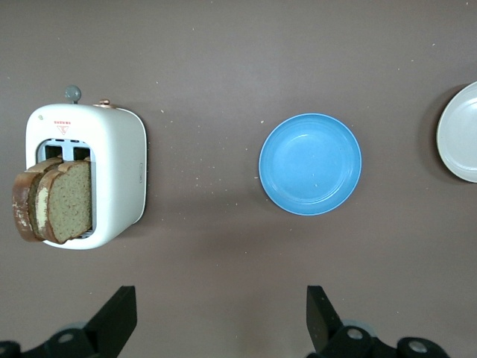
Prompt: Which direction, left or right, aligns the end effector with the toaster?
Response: Left

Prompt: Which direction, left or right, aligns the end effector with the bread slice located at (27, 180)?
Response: Left

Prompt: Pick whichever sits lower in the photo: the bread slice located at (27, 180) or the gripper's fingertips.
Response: The gripper's fingertips

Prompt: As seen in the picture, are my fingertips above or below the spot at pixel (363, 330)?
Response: Above

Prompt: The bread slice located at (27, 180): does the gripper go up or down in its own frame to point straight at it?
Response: Up

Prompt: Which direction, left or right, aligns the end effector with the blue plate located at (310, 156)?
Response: Right

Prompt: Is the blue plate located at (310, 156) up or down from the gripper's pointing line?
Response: Up

